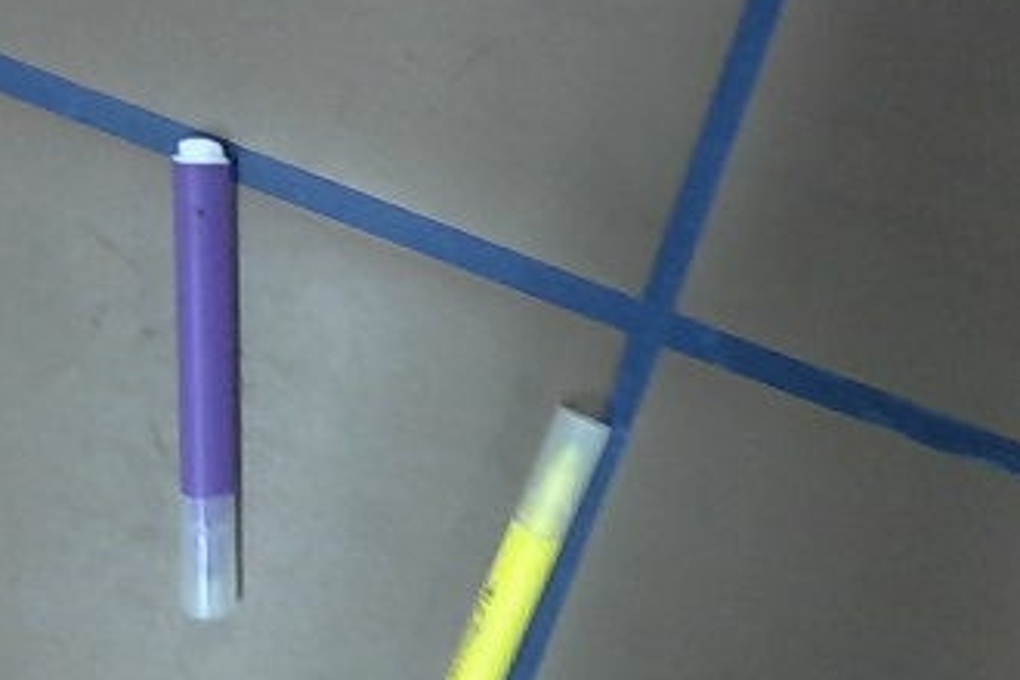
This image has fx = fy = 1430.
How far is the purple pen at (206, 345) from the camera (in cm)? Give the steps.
Actual size ~ 13.8 cm
Opposite edges: (203, 137), (212, 619)
Apparent size = sqrt((212 - 203)**2 + (619 - 137)**2) = 482 px
Distance from the camera = focal length * actual size / apparent size = 1430 * 13.8 / 482 = 40.9 cm
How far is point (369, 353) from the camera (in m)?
0.409
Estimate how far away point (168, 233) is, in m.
0.404
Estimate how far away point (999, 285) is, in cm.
40.3
